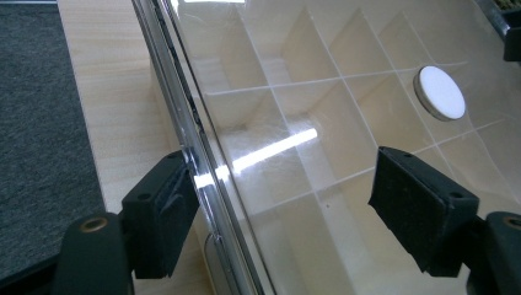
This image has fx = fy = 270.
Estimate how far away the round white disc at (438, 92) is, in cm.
15.2
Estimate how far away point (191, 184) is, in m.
0.085
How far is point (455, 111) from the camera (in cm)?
14.9
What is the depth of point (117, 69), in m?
0.175
